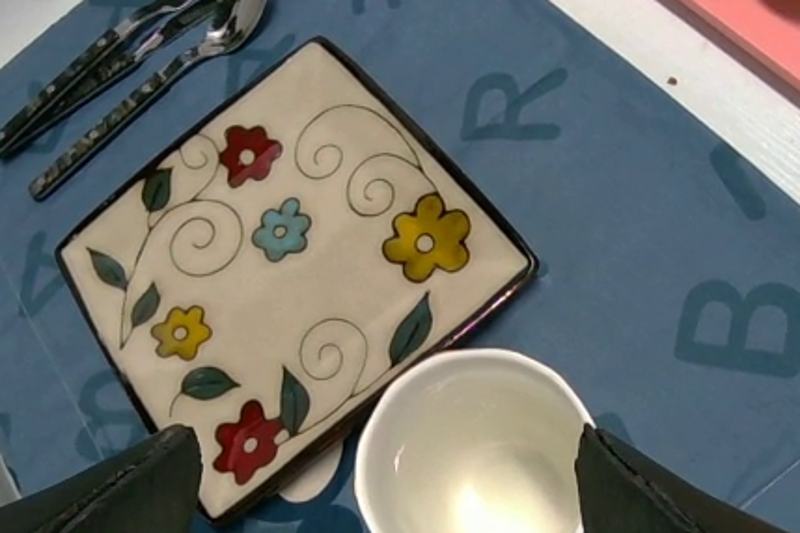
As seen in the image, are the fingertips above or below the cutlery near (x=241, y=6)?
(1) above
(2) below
2

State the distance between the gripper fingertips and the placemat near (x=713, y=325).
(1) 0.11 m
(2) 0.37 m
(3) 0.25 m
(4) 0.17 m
3

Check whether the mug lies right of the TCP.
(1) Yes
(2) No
1

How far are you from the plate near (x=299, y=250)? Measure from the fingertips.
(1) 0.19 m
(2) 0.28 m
2

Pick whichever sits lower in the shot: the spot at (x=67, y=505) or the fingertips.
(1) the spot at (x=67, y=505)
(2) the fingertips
1

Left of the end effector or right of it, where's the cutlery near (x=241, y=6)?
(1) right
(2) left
2

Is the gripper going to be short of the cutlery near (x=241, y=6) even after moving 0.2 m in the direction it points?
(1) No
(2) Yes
2

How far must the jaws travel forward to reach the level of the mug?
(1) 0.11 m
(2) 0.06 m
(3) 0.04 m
2

